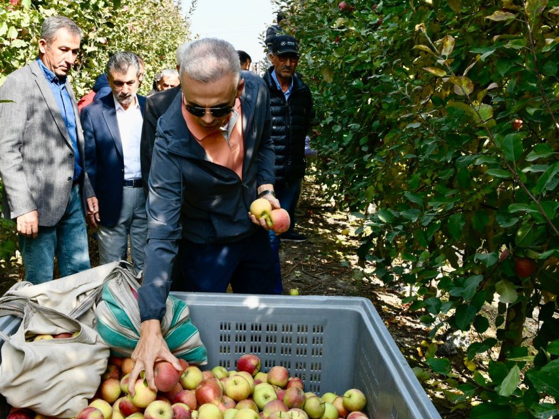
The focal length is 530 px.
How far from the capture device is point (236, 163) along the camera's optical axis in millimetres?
2186

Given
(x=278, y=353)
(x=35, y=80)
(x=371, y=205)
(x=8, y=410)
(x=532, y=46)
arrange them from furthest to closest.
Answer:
(x=371, y=205), (x=35, y=80), (x=278, y=353), (x=8, y=410), (x=532, y=46)

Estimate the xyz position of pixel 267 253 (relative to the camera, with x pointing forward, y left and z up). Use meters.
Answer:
(2.42, 0.06, -0.20)

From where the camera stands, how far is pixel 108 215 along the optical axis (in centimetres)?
359

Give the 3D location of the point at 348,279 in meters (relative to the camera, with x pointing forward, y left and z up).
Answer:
(5.24, -0.66, -0.67)

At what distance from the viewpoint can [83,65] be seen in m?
5.68

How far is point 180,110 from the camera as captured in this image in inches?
79.7

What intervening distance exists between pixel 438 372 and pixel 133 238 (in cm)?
271

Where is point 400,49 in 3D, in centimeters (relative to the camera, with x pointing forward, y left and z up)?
(326, -71, 96)

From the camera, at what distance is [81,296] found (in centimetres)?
176

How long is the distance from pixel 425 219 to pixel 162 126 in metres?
1.01

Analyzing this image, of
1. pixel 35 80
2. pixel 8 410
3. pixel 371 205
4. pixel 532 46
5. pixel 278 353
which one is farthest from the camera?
pixel 371 205

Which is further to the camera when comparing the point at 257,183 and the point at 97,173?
the point at 97,173

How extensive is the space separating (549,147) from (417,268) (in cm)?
69

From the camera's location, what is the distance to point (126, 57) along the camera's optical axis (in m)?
3.51

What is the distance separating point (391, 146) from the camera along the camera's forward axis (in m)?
2.98

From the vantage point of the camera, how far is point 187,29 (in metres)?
18.0

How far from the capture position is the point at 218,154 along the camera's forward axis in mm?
2080

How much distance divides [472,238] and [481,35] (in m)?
0.84

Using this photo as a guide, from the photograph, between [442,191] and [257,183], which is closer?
[442,191]

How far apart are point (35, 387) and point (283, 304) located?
2.71 ft

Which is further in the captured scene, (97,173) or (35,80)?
(97,173)

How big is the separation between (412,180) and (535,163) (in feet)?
1.44
